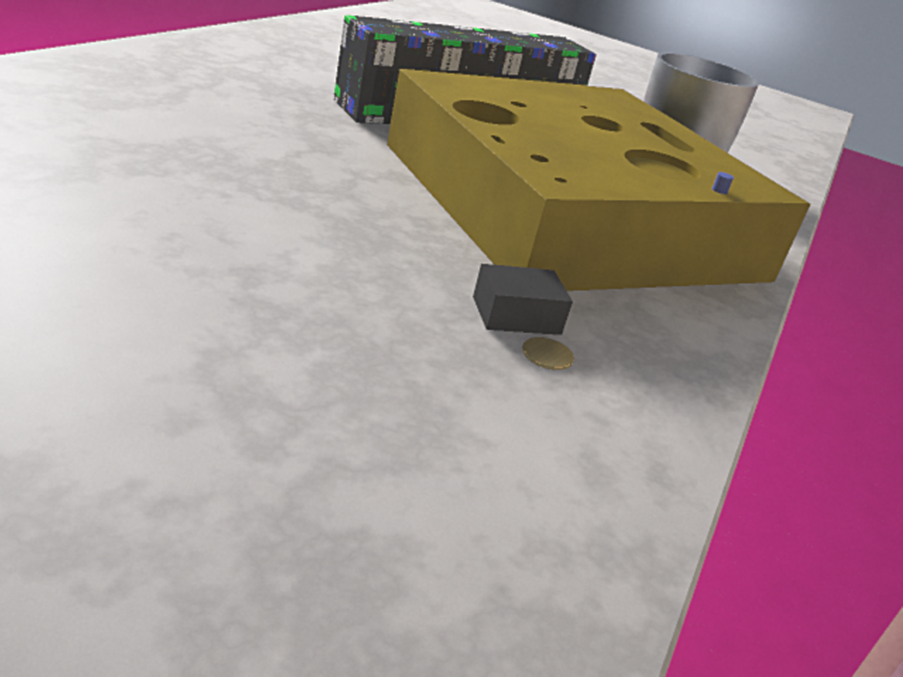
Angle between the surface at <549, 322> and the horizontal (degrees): 90
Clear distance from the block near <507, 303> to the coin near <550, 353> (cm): 0.6
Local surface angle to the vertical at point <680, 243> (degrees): 0
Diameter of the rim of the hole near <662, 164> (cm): 4.7
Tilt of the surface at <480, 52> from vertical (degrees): 0
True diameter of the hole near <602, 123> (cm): 2.9
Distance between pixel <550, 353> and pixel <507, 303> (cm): 3.1
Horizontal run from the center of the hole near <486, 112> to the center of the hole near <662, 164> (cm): 11.3
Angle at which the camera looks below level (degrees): 31
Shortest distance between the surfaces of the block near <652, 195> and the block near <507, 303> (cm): 0.8
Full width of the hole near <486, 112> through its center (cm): 4.3
